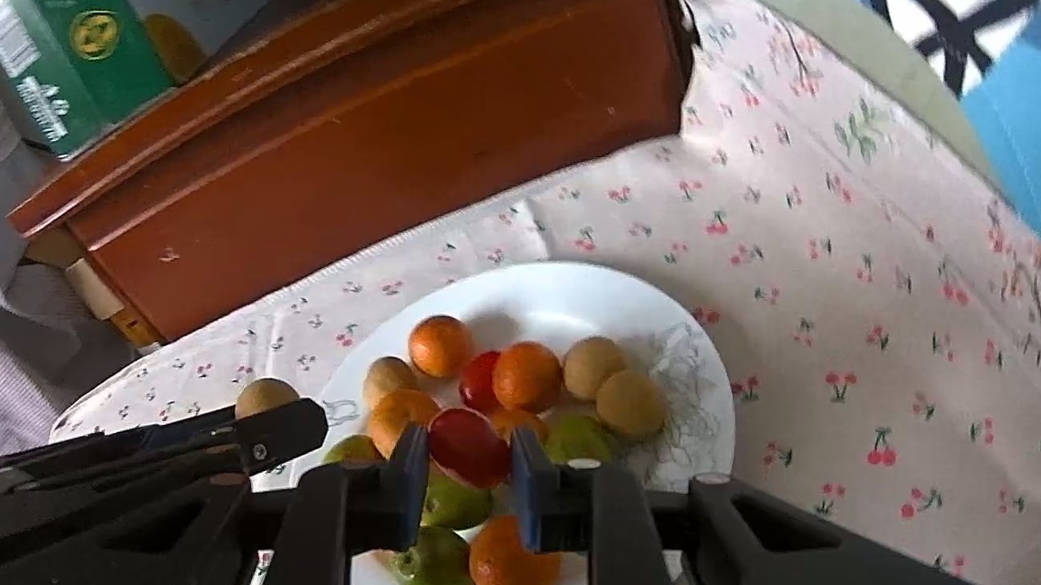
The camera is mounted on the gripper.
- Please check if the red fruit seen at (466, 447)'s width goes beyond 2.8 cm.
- no
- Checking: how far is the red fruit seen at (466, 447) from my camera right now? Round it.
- It's 13 cm away.
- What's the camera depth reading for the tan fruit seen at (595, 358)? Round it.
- 24 cm, roughly.
